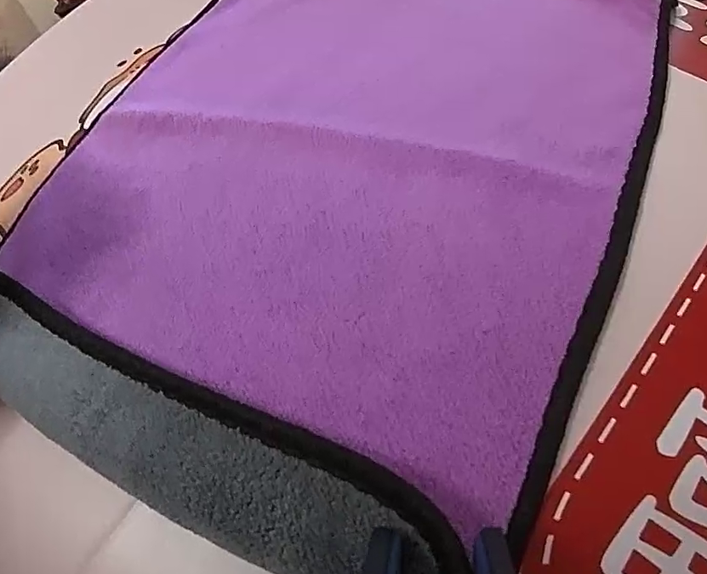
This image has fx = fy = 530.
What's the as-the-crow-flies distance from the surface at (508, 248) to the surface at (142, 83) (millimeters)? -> Around 250mm.
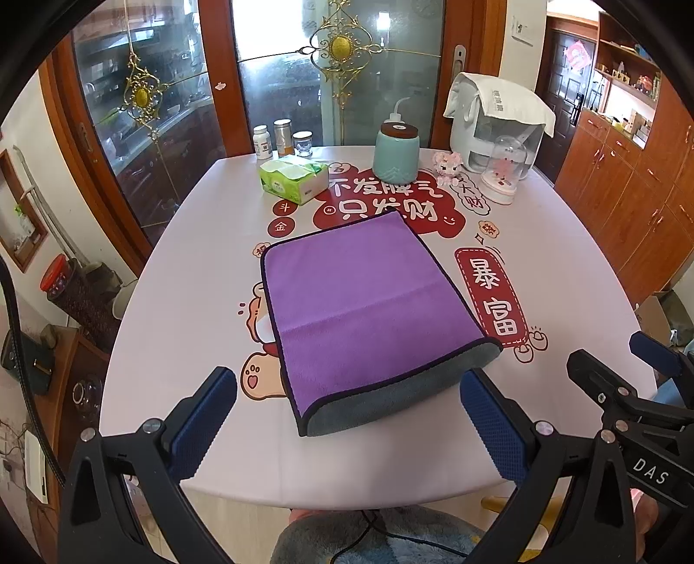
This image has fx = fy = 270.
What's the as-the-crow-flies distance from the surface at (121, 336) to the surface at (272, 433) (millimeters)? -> Around 348mm.
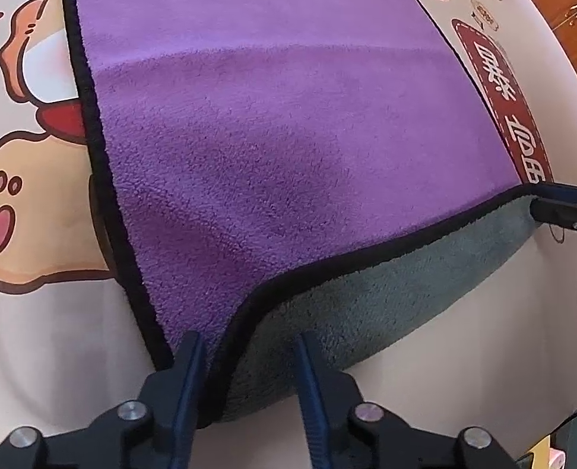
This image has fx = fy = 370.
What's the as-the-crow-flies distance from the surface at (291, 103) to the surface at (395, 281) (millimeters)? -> Around 99mm.
